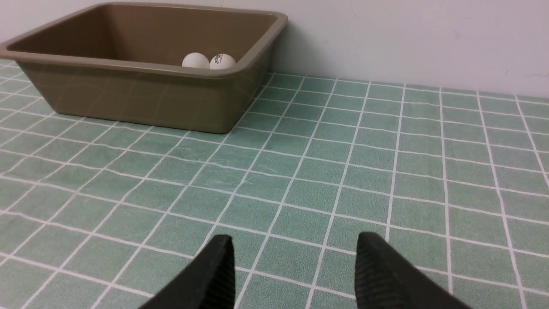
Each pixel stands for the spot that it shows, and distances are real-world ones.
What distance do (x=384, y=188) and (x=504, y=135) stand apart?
0.186m

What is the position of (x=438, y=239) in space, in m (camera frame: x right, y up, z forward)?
(0.130, -0.065, 0.329)

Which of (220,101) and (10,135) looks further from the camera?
(10,135)

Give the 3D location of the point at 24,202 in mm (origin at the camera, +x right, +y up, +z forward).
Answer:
(-246, -39, 371)

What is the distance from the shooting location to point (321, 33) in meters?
0.569

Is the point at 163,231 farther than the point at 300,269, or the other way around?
the point at 163,231

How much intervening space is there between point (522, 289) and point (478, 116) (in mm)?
269

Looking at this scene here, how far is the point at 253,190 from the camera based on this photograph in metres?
0.382

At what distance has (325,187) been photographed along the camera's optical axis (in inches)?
15.16

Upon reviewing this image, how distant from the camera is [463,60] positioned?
540 millimetres

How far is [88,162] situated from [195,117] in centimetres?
12.3

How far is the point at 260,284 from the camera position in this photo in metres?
0.293

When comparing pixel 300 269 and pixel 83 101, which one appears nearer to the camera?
pixel 300 269

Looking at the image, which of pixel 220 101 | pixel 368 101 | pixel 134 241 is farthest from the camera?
pixel 368 101

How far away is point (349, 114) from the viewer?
0.504 m

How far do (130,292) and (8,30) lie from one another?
67.4 centimetres

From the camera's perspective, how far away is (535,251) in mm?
318

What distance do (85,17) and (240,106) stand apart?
0.944 ft

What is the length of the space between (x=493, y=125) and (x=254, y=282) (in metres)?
0.360

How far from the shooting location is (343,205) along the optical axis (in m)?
0.363

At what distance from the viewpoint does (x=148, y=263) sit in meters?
0.311

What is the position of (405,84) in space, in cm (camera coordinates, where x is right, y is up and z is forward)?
(18.0, 11.4, 57.6)

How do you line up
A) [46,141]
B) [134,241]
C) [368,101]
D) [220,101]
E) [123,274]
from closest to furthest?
[123,274]
[134,241]
[220,101]
[46,141]
[368,101]
